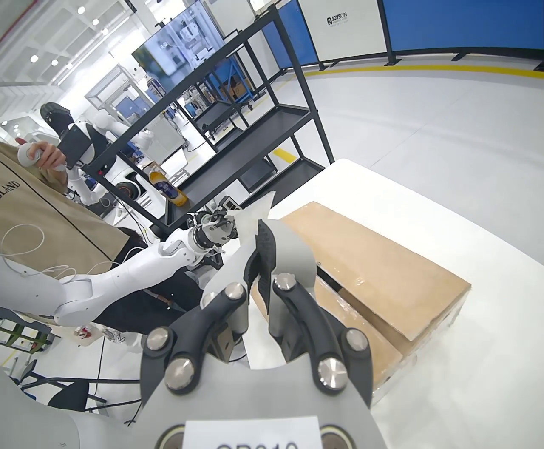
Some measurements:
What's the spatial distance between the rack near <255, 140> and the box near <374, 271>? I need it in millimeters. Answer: Best guess: 817 mm.
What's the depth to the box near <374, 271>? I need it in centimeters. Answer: Roughly 29.0 cm.
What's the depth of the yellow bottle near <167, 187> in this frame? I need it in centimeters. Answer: I'd estimate 87.3 cm.
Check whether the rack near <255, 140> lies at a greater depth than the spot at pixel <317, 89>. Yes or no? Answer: no
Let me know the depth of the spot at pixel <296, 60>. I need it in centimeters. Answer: It's about 67.7 cm away.
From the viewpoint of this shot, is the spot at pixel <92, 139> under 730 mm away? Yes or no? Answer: no
